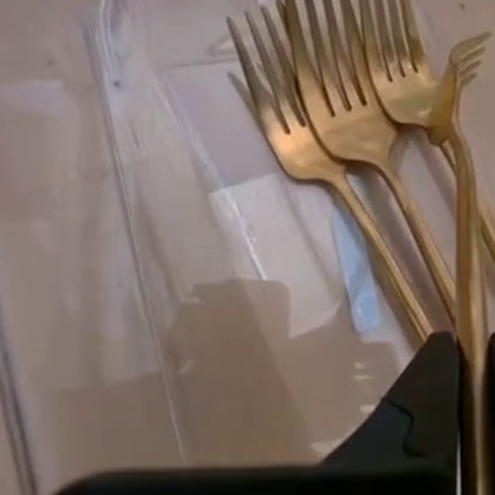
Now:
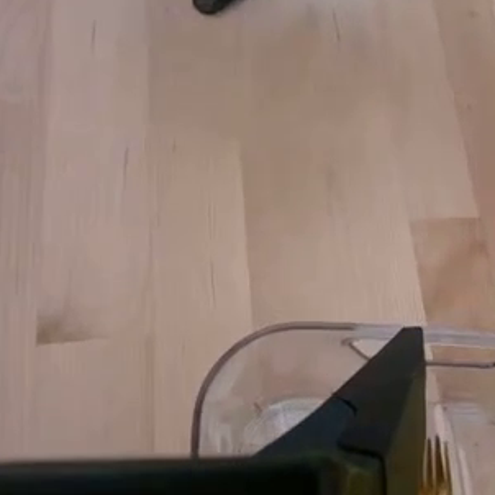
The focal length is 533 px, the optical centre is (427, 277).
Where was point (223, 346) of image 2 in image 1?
out of view
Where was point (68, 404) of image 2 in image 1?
out of view
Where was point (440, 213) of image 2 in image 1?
out of view
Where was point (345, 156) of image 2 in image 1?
out of view
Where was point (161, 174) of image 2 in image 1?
out of view
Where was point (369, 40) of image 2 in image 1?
out of view
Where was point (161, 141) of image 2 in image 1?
out of view
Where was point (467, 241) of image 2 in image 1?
out of view
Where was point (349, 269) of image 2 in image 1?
out of view
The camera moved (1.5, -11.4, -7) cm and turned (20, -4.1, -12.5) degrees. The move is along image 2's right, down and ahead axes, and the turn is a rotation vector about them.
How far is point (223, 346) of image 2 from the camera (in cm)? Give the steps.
Match in image 1: out of view, so can't triangulate
Estimated depth: about 26.2 cm
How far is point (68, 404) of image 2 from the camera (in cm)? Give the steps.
Match in image 1: out of view, so can't triangulate
Estimated depth: about 23.4 cm
